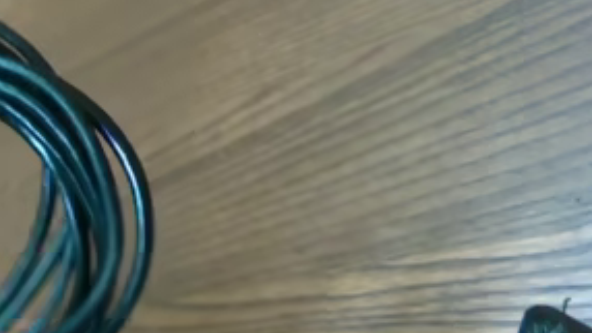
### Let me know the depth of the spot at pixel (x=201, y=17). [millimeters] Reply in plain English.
The camera sees the spot at pixel (x=201, y=17) at a depth of 471 mm.

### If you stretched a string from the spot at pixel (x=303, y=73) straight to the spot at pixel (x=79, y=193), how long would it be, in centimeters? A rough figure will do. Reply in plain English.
A string stretched from the spot at pixel (x=303, y=73) to the spot at pixel (x=79, y=193) would measure 25 cm.

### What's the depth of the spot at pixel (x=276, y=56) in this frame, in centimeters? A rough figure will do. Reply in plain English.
Measured from the camera, the spot at pixel (x=276, y=56) is 42 cm away.

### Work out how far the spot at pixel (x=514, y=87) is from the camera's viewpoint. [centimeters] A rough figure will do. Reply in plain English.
Seen from the camera, the spot at pixel (x=514, y=87) lies at a depth of 33 cm.

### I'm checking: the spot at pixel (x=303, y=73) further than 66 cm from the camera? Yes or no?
no

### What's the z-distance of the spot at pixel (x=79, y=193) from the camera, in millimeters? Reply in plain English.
Relative to the camera, the spot at pixel (x=79, y=193) sits at a depth of 164 mm.

